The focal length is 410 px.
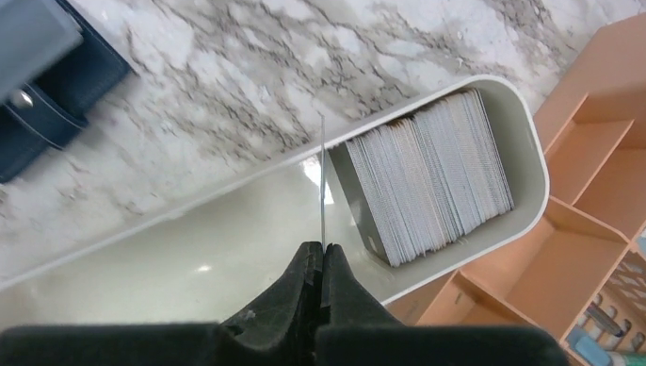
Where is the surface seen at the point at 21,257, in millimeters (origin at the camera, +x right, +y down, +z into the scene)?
(-194, 48, 266)

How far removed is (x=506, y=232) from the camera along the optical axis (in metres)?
0.249

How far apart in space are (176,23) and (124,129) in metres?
0.077

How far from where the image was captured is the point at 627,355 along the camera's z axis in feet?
1.156

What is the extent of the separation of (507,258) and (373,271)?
0.393 ft

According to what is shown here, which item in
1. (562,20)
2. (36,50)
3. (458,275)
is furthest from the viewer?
(562,20)

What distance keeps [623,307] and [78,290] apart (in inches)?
17.49

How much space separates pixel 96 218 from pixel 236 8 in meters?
0.167

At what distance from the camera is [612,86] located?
272 millimetres

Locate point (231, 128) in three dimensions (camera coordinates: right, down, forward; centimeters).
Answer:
(-6.3, -3.7, 28.5)

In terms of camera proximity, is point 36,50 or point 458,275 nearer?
point 36,50

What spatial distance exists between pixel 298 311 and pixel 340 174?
0.679 feet

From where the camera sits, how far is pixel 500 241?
0.797 feet

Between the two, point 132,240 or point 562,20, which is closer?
point 132,240

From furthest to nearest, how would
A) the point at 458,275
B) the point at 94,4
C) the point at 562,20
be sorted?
the point at 562,20 > the point at 458,275 > the point at 94,4

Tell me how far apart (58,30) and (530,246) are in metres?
0.342

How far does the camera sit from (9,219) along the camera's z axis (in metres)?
0.263

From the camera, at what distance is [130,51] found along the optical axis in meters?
0.268

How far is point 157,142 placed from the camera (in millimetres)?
276

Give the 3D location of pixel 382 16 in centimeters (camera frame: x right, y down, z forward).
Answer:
(4.4, -12.0, 29.9)

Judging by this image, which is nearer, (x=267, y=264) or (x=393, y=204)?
(x=393, y=204)

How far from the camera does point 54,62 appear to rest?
0.738 ft

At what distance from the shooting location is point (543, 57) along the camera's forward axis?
328mm
